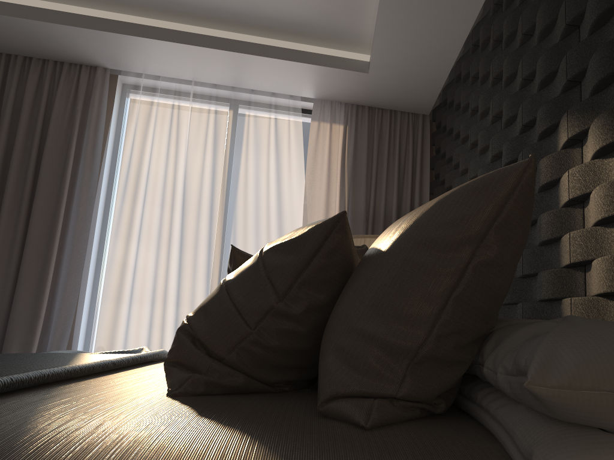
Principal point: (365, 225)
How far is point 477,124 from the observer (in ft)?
9.37

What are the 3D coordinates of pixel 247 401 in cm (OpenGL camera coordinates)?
(-23, -35, -104)

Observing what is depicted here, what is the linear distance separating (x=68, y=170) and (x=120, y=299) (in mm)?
945

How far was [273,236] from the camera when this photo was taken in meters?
3.96

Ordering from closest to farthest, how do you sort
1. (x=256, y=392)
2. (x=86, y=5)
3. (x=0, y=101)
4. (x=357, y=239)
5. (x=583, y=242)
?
1. (x=256, y=392)
2. (x=583, y=242)
3. (x=357, y=239)
4. (x=86, y=5)
5. (x=0, y=101)

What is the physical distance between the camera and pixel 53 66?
3740 millimetres

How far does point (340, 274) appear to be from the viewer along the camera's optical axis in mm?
1145

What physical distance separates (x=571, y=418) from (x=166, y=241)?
137 inches

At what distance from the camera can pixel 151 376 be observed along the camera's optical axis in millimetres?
1398

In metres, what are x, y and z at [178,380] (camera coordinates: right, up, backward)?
(-0.38, -0.32, -1.08)

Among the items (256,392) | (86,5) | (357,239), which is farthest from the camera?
(86,5)

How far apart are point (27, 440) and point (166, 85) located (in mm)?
3624

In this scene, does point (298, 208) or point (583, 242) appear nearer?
point (583, 242)

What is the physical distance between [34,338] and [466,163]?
9.38 ft

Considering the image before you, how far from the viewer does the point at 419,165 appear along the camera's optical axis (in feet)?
13.8

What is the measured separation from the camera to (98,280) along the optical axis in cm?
360

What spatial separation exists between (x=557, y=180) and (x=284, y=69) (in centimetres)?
244

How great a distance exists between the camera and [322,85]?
3.91 m

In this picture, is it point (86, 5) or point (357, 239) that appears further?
point (86, 5)

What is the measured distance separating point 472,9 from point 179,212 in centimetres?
242

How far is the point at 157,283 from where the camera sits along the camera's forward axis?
11.9 ft

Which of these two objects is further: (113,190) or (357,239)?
(113,190)

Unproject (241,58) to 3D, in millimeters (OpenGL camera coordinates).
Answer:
(-836, 1124, -3571)
